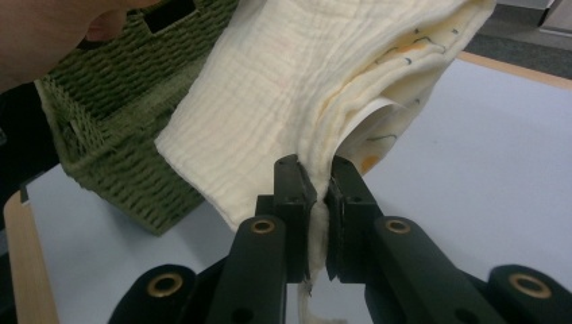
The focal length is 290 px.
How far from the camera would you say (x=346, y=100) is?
0.104 meters

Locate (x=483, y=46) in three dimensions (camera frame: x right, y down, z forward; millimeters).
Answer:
(881, -512, 1293)

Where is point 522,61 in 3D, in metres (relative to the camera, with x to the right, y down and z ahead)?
(0.970, -0.410, 1.189)

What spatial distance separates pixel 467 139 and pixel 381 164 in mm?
87

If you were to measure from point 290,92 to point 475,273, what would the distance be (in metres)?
0.193

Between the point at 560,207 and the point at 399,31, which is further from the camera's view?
the point at 560,207

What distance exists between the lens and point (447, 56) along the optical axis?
113 millimetres

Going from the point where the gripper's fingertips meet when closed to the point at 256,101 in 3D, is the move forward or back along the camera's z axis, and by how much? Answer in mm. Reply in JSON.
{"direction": "forward", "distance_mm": 45}

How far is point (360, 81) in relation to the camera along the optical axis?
108 millimetres

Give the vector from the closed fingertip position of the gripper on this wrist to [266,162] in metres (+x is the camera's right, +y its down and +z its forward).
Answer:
(-0.018, -0.006, 0.023)

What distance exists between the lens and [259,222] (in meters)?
0.073

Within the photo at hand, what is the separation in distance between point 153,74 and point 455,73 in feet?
1.401

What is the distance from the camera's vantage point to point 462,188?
256mm

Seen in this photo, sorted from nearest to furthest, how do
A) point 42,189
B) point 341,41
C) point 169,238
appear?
point 341,41 < point 169,238 < point 42,189

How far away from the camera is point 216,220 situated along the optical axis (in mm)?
295

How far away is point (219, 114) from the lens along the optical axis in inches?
6.50

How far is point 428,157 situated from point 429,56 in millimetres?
196

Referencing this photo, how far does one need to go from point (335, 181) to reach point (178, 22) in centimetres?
45.4

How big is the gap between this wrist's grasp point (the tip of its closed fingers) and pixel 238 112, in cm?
6.8

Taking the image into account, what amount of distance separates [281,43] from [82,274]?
297mm

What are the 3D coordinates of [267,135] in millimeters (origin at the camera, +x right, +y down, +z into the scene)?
(-9, -13, 143)

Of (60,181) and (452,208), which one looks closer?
(452,208)

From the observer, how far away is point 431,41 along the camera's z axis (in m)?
0.117

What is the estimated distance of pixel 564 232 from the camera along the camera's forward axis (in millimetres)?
217

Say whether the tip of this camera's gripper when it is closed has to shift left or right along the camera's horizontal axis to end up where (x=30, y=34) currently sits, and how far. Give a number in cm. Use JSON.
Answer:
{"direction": "left", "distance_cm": 13.8}

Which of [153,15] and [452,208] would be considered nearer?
[452,208]

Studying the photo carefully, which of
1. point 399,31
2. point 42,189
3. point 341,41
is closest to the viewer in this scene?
point 399,31
